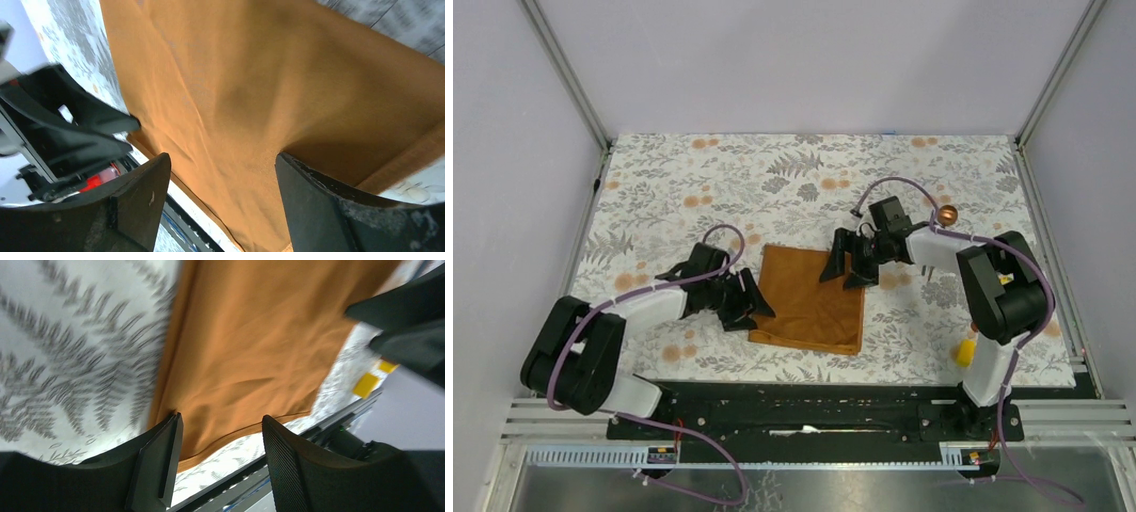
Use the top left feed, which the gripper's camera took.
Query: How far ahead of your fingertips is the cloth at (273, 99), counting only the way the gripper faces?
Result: 1.7 cm.
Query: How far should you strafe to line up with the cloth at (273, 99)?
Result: 2.9 cm to the right.
